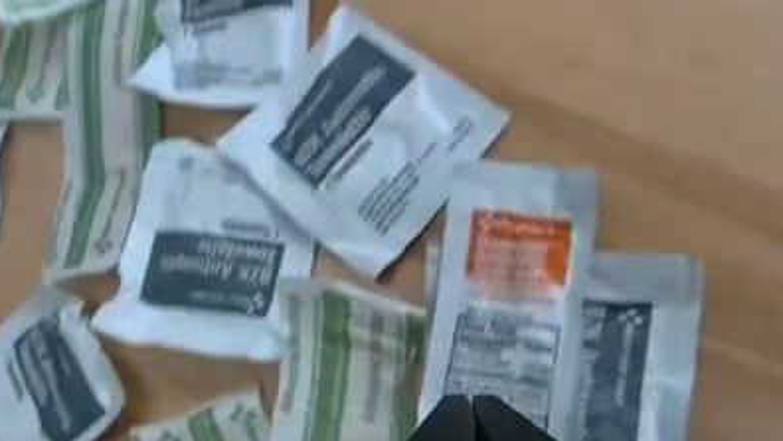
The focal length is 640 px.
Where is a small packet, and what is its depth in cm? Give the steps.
Pixel: (214, 246)
Edge pixels: (183, 349), (243, 175)
Size in the image = √((243 - 183)² + (349 - 175)²) = 184 px
True size ≈ 4.6 cm
Depth = focal length · true size / size in the image = 640 · 4.6 / 184 = 16.0 cm
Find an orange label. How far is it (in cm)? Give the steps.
Pixel: (521, 242)
Edge pixels: (470, 248), (568, 259)
Size in the image = √((568 - 470)² + (259 - 248)²) = 99 px
True size ≈ 2.0 cm
Depth = focal length · true size / size in the image = 640 · 2.0 / 99 = 12.9 cm
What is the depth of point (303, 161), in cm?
15.5
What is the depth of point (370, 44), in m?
0.155
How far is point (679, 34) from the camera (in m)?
0.133
